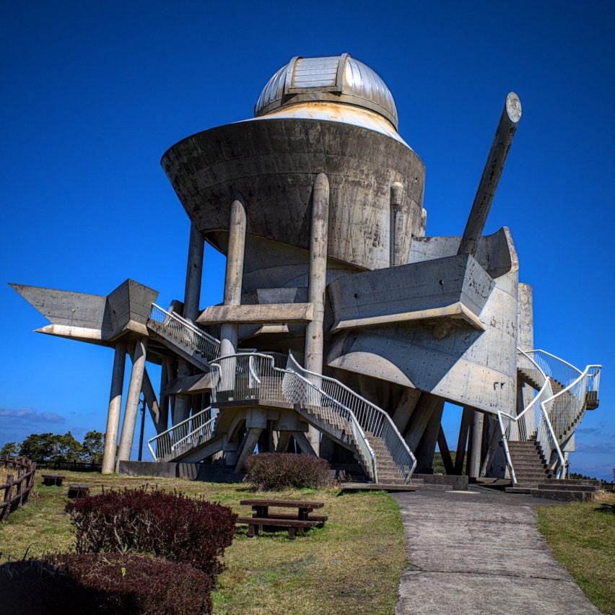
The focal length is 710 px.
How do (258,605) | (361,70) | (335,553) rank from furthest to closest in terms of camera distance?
(361,70) > (335,553) > (258,605)

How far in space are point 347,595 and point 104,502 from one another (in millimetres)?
2848

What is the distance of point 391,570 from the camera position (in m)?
8.27

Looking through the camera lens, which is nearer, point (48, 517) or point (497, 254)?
point (48, 517)

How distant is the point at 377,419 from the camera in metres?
20.5

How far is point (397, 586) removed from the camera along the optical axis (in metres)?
7.57

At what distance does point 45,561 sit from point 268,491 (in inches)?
422

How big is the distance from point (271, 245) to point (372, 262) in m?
4.05

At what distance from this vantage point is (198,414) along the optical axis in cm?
2445

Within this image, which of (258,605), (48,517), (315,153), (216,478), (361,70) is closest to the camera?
(258,605)

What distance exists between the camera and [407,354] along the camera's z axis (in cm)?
2322

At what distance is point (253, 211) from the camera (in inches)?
1081

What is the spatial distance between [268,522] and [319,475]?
5.88 metres

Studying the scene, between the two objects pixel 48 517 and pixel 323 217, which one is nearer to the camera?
pixel 48 517

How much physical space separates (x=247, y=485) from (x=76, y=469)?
13.9 m

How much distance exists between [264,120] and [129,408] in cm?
1196

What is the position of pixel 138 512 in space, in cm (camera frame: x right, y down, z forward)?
(-183, 223, 772)

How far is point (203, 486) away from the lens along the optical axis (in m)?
18.9

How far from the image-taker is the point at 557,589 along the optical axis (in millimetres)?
7574

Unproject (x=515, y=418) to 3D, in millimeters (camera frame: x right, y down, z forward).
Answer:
(5870, 3134, 20156)

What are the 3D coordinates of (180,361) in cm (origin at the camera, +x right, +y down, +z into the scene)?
(-531, 227, 2972)

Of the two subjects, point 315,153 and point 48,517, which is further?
point 315,153

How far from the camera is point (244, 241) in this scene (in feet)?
89.5
